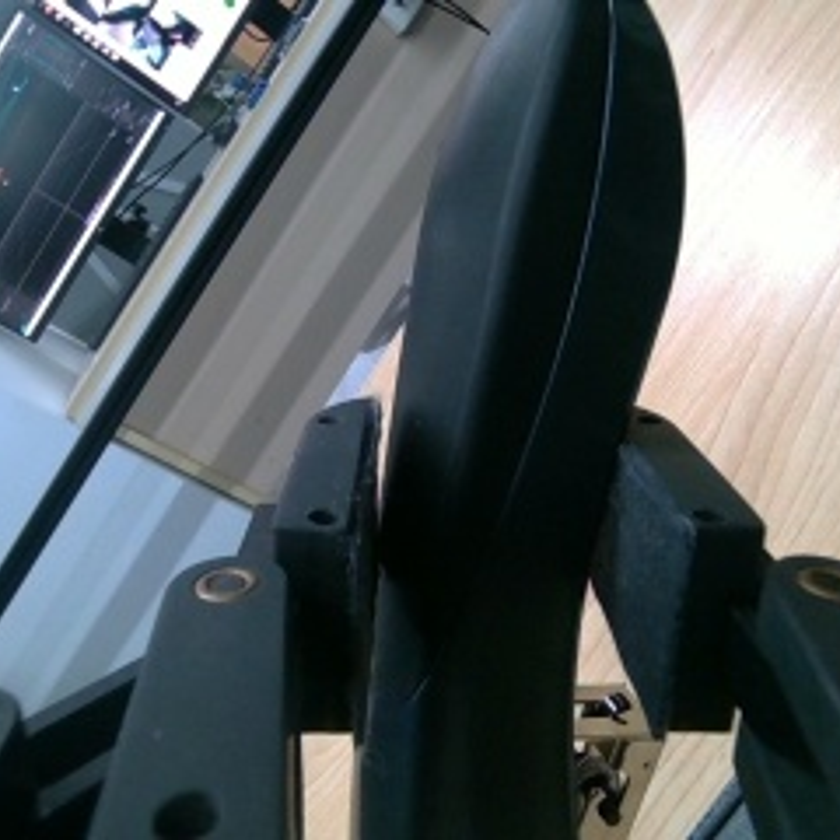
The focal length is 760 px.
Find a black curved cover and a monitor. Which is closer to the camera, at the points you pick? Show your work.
Black curved cover: at (547, 239), depth ~ 7.8 cm
Monitor: at (61, 120), depth ~ 170.5 cm
Depths: 7.8 < 170.5
Answer: black curved cover
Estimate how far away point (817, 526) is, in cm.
21.1
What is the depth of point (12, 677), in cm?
141.4
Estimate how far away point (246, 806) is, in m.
0.048
